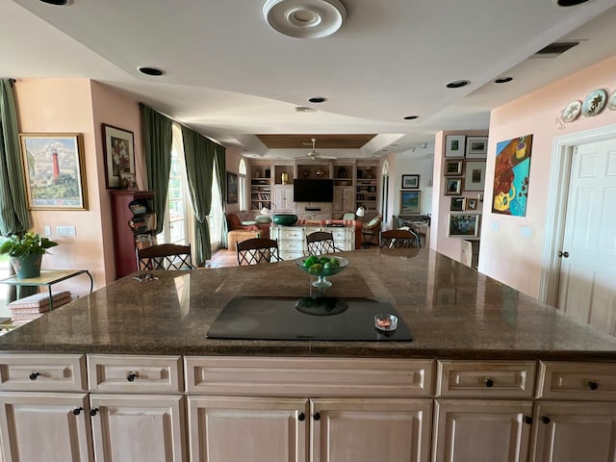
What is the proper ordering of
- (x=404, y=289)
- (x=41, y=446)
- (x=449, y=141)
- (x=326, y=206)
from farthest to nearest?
(x=326, y=206) > (x=449, y=141) > (x=404, y=289) > (x=41, y=446)

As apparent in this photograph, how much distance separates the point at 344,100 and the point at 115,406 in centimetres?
268

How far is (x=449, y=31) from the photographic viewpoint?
1.53 meters

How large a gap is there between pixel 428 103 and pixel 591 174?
1553mm

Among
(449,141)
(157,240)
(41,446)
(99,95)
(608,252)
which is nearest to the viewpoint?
(41,446)

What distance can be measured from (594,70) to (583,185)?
959mm

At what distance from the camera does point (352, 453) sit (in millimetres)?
1174

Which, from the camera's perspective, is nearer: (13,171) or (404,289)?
(404,289)

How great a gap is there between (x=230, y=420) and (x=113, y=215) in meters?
2.83

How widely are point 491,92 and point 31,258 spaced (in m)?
4.83

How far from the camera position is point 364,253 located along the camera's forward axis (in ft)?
8.89

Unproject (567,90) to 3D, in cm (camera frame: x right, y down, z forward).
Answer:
(243, -131, 282)

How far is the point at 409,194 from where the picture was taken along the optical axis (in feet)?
29.0

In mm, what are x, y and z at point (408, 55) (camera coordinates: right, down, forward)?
(600, -1049, 1802)

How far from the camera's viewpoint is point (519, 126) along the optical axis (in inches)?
136

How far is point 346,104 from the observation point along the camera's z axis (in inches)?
114

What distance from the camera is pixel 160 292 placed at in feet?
5.66

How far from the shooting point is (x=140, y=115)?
3637mm

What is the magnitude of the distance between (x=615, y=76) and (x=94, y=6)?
11.5ft

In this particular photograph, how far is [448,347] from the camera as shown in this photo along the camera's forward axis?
3.70 ft

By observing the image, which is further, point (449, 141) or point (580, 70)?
point (449, 141)

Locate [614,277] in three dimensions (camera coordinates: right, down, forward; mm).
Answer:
(2496, 380, 2457)

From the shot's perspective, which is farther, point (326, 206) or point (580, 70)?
point (326, 206)
